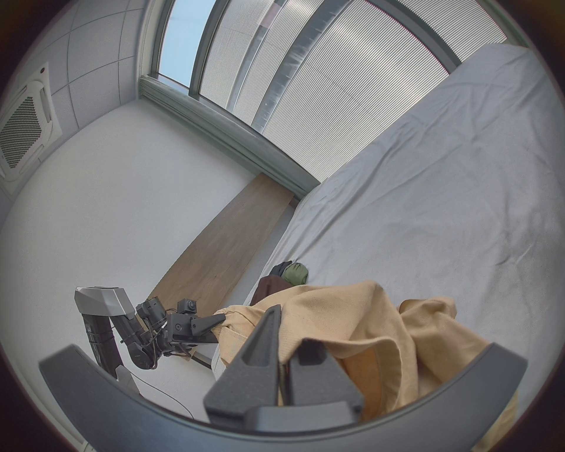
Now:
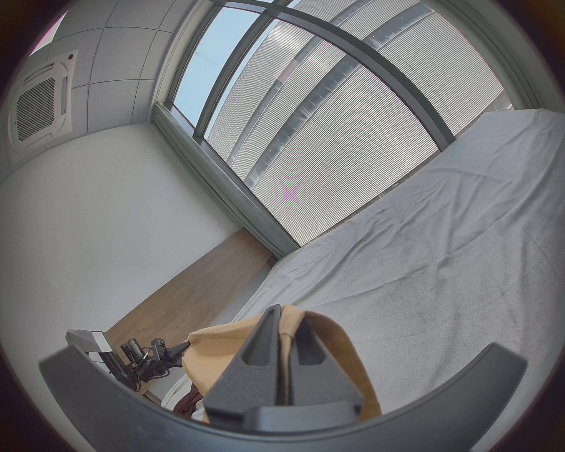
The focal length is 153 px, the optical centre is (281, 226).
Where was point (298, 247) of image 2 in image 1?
[320, 183]
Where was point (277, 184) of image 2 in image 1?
[289, 120]
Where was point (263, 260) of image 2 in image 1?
[286, 202]
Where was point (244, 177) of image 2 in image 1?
[249, 125]
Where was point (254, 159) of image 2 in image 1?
[260, 100]
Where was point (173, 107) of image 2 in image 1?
[159, 75]
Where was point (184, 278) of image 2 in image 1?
[214, 228]
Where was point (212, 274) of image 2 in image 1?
[240, 220]
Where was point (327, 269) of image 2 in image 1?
[362, 181]
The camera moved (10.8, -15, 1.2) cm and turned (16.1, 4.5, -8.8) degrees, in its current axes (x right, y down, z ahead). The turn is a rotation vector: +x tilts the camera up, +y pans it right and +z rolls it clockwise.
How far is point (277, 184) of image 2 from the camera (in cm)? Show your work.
In image 1: (289, 120)
Lens distortion: too large to triangulate
Depth ≈ 124.3 cm
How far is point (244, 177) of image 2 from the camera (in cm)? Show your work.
In image 1: (249, 125)
Lens distortion: too large to triangulate
Depth ≈ 137.8 cm
